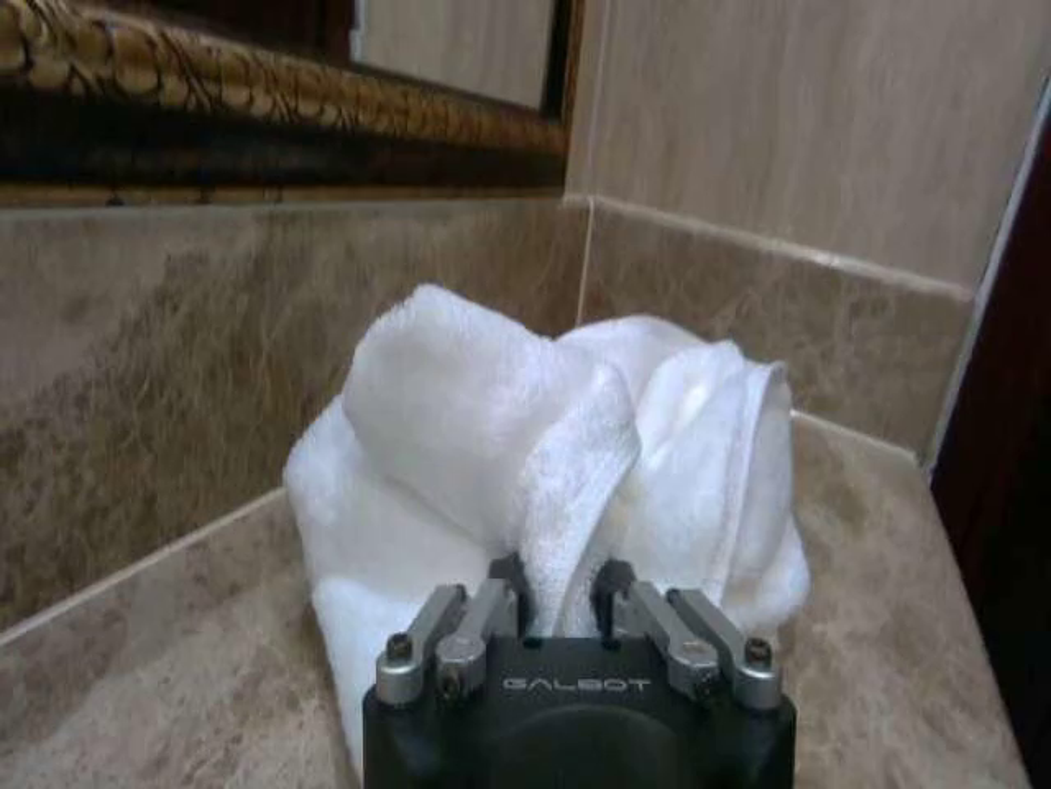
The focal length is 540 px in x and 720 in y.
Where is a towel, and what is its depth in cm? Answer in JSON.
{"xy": [480, 439], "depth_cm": 19.0}
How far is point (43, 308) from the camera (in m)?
0.199
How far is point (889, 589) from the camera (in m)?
0.307
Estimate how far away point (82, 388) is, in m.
0.214
